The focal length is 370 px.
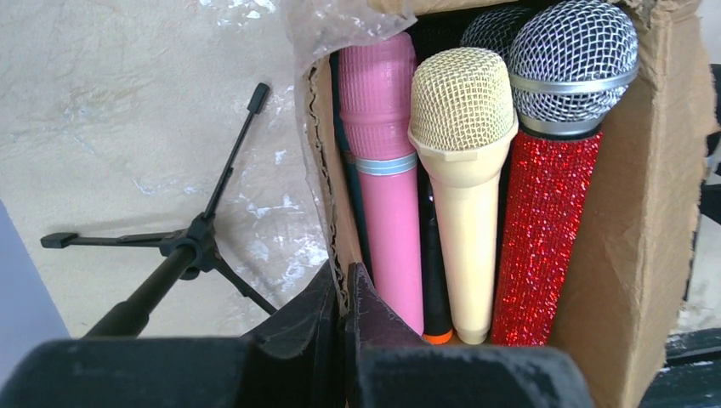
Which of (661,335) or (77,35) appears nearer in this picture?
(661,335)

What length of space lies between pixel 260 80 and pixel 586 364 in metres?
0.296

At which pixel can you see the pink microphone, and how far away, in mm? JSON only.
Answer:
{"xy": [387, 170], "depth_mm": 181}

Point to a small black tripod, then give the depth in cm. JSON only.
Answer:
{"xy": [191, 251], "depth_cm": 25.3}

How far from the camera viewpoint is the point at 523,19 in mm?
171

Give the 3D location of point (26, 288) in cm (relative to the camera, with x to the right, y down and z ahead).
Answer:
(-28.4, 7.0, 30.4)

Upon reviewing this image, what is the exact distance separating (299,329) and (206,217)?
0.209 metres

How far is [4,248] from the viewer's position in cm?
29.2

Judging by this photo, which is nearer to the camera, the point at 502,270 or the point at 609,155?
the point at 609,155

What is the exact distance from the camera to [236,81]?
26.2 cm

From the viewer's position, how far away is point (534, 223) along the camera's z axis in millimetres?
193

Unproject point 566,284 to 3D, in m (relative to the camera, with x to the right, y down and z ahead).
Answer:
(0.133, 0.052, 0.240)

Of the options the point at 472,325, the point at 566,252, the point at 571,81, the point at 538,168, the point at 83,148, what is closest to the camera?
the point at 571,81

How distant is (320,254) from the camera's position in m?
0.314

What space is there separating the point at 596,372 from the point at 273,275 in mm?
248

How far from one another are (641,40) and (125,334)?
0.267 m

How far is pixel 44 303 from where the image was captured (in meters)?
0.311

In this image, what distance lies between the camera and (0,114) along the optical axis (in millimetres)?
258

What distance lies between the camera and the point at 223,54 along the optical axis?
0.255 metres
